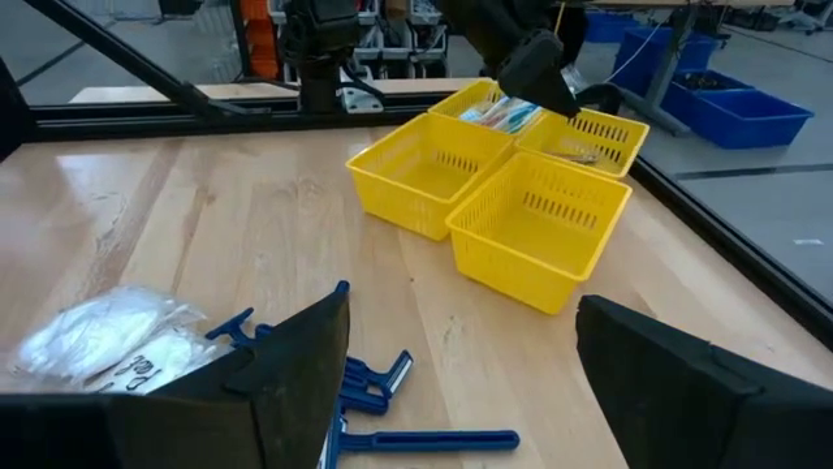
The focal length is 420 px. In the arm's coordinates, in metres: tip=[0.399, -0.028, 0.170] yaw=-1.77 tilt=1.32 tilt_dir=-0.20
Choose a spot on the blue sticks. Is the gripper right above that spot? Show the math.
Blue sticks: pixel (368, 405)
Where the gripper would land: below the image
Gap right in the image ≈ -0.038 m
Gap up in the image ≈ 0.073 m
Image right, in the arm's axes = (cos(yaw), sin(yaw)) = (cos(-1.77), sin(-1.77)) = (-0.198, -0.980)
Image up, in the arm's axes = (-sin(yaw), cos(yaw)) = (0.980, -0.198)
Move = gap right × image right + gap up × image up = -0.038 × (-0.198, -0.980) + 0.073 × (0.980, -0.198) = (0.079, 0.023) m
New position = tip + move = (0.399, -0.028) + (0.079, 0.023) = (0.478, -0.005) m
Distance to move = √(0.079² + 0.023²) = 0.082 m
Lined up (within 0.02 m)? 0.082 ≥ 0.02, so no
